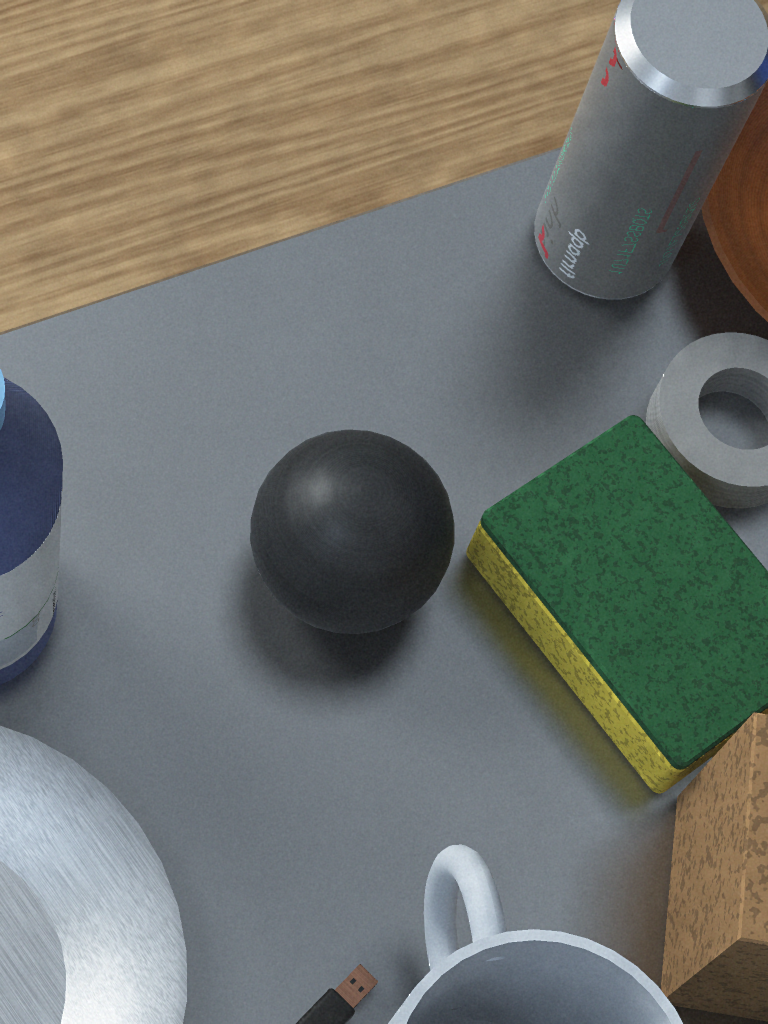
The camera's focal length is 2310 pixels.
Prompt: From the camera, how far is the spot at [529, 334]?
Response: 83.1 centimeters.

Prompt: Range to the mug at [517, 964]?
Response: 65.3 centimeters.

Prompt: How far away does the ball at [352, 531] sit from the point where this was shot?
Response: 72.0 centimeters.

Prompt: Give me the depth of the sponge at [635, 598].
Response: 75.8 centimeters.

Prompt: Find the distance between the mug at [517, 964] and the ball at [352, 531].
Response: 14.7 centimeters.

